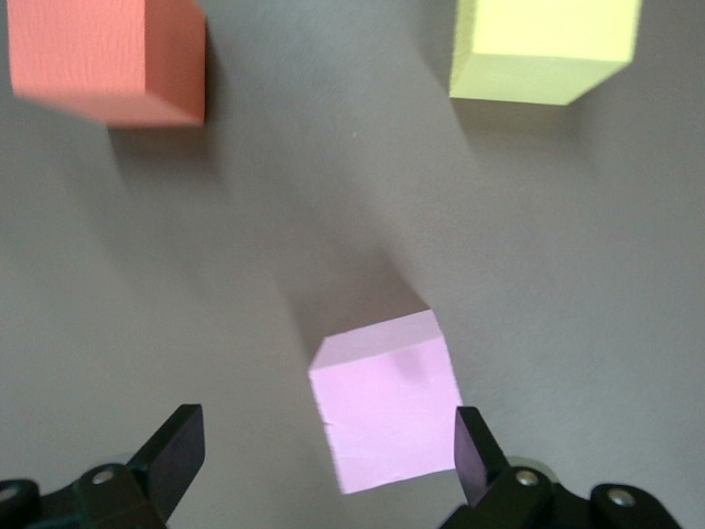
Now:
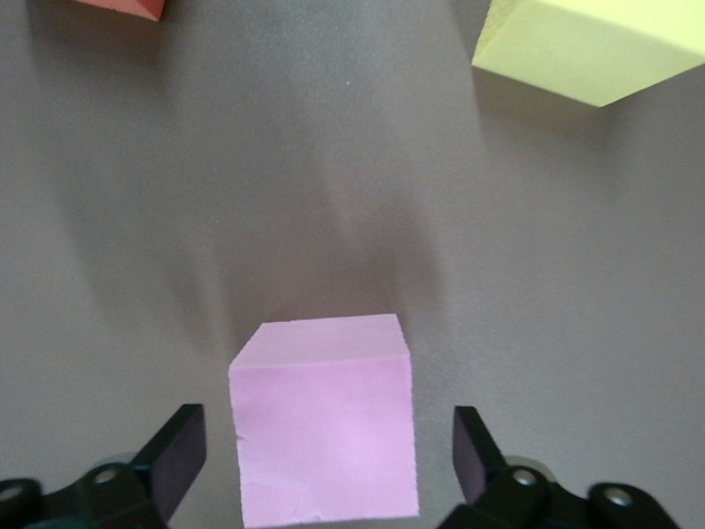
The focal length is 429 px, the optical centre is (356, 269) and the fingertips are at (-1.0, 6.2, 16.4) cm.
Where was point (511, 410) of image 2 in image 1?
[547, 372]
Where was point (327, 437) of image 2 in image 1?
[394, 408]
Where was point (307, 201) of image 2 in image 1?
[342, 233]
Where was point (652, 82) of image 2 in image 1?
[595, 83]
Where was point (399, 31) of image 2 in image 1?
[386, 85]
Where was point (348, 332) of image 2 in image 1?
[394, 329]
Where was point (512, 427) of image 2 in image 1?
[552, 386]
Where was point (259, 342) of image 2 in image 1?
[326, 350]
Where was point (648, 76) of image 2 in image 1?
[589, 80]
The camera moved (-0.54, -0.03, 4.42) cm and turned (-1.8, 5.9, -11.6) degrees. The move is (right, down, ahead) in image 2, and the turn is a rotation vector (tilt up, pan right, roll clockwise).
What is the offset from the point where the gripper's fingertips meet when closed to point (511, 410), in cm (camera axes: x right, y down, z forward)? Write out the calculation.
Same point in image 1: (547, 372)
Lens distortion: small
With the camera's turn undone = (547, 372) rotated by (1.8, -5.9, 11.6) degrees = (473, 385)
Disparity in x = 473 − 511 = -38 px
Pixels from centre = 473 − 356 = 117 px
Depth = (focal length × move right − pixels from centre × move ahead) ÷ disparity = (429 × (-0.54) − 117 × 4.42) ÷ (-38) = (-231.66 − 517.14) ÷ (-38) = -748.8 ÷ (-38) = 19.7 cm
Right of the camera = (x − centre x) × depth ÷ focal length = (511 − 356) × 19.7 ÷ 429 = 7.1 cm
Down from the camera = (y − centre y) × depth ÷ focal length = (410 − 269) × 19.7 ÷ 429 = 6.5 cm
Offset = (right, down, depth) − fingertips = (7.1, 6.5, 19.7) − (-1.0, 6.2, 16.4) = (8.1, 0.3, 3.3) cm
Between the fingers? no
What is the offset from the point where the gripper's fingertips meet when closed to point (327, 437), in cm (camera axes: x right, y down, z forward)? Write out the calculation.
Same point in image 1: (394, 408)
Lens distortion: small
With the camera's turn undone = (394, 408) rotated by (1.8, -5.9, 11.6) degrees = (323, 394)
Disparity in y = 394 − 437 = -43 px
Pixels from centre = 394 − 269 = 125 px
Depth = (focal length × move down − pixels from centre × move ahead) ÷ disparity = (429 × (-0.03) − 125 × 4.42) ÷ (-43) = (-12.87 − 552.5) ÷ (-43) = -565.37 ÷ (-43) = 13.1 cm
Right of the camera = (x − centre x) × depth ÷ focal length = (327 − 356) × 13.1 ÷ 429 = -0.9 cm
Down from the camera = (y − centre y) × depth ÷ focal length = (437 − 269) × 13.1 ÷ 429 = 5.1 cm
Offset = (right, down, depth) − fingertips = (-0.9, 5.1, 13.1) − (-1.0, 6.2, 16.4) = (0.1, -1.1, -3.3) cm
Between the fingers? maybe
